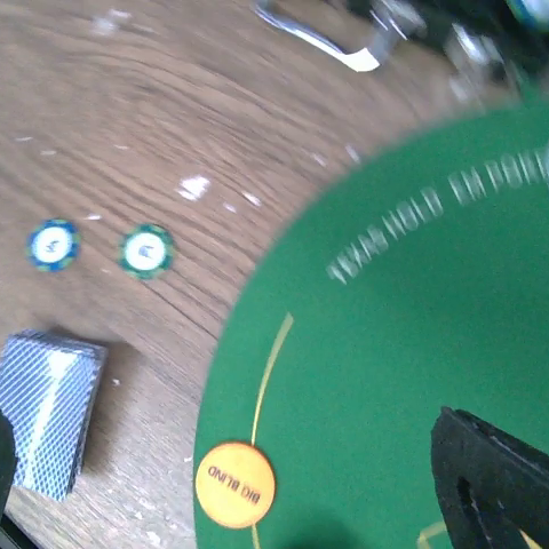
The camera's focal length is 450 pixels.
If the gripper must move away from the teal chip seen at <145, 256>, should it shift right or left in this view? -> Right
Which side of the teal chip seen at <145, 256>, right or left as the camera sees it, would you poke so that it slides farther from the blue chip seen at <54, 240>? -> Left
